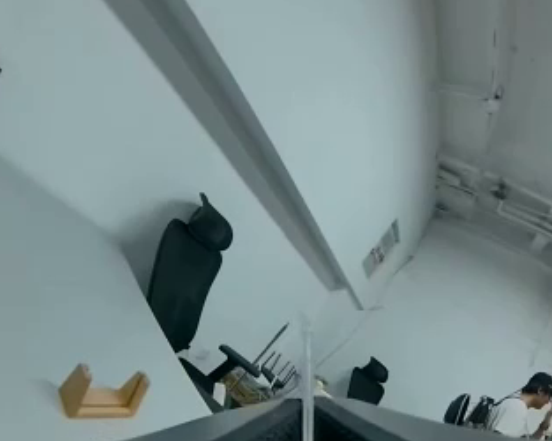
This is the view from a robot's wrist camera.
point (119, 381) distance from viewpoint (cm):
34.0
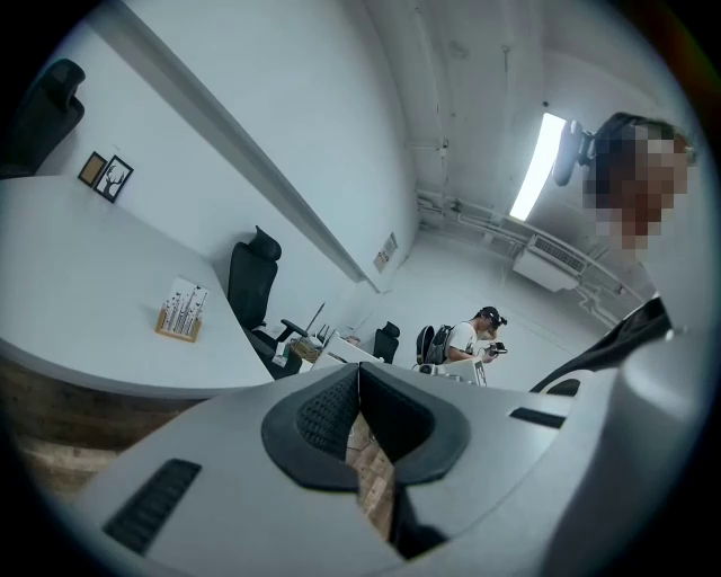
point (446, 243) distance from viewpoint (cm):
276.5
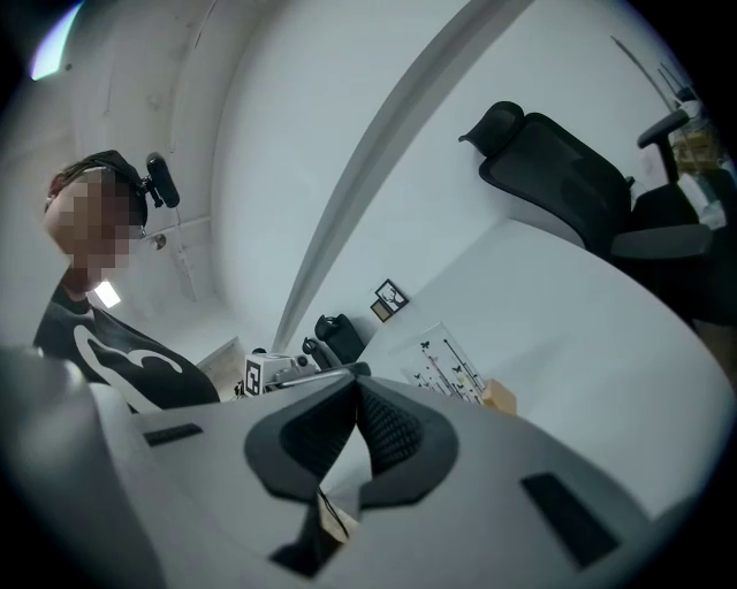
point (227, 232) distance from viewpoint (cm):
159.7
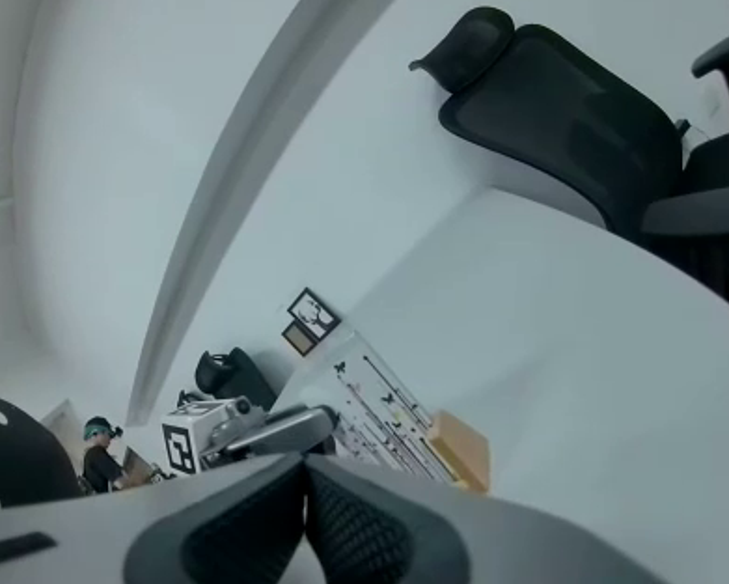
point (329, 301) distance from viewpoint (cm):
112.8
